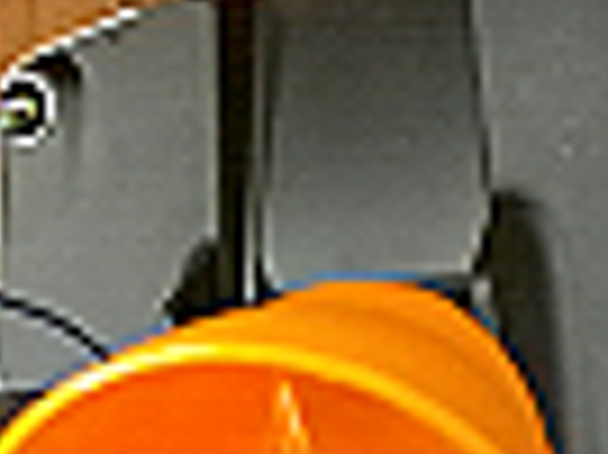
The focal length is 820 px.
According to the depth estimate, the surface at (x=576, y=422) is 16 in from the camera.
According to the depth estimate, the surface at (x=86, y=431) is 5 in from the camera.
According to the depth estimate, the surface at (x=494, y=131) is 18 in from the camera.
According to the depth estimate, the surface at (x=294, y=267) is 21 in from the camera.
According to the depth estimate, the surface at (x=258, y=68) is 23 in from the camera.
